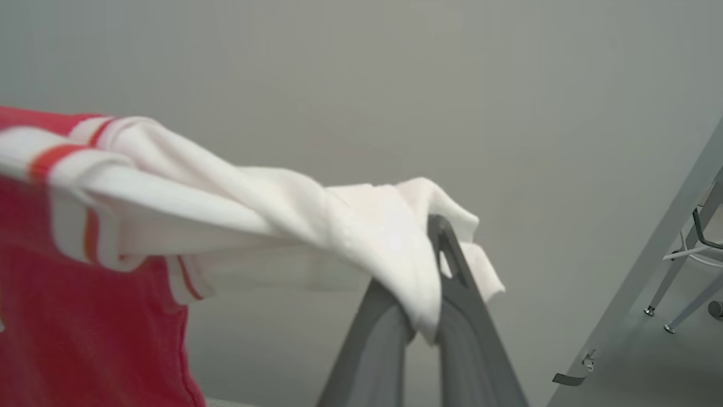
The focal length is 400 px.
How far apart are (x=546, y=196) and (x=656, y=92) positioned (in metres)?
0.150

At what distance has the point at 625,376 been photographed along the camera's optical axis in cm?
117.3

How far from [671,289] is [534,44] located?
5.786 ft

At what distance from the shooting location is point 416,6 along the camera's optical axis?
0.349 meters

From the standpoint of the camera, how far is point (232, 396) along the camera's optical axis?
0.553m

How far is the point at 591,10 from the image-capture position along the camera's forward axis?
33.2cm

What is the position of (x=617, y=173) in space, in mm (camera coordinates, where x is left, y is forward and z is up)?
(-278, 401, 32)

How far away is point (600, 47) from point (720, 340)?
1.676 meters

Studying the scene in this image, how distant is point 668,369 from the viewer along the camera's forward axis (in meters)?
1.210

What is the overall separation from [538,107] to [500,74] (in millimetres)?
53

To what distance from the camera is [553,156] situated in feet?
1.310

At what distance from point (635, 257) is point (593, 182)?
0.414 feet

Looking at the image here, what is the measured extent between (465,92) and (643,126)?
0.190m

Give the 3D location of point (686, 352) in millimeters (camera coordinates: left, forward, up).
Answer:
(-1159, 1291, -537)

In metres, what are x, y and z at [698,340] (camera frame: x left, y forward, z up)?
(-1.259, 1.343, -0.520)

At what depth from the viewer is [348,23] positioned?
1.188 ft

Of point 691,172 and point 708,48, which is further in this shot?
point 691,172

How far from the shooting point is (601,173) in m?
0.402

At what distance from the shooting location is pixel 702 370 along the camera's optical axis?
1222mm
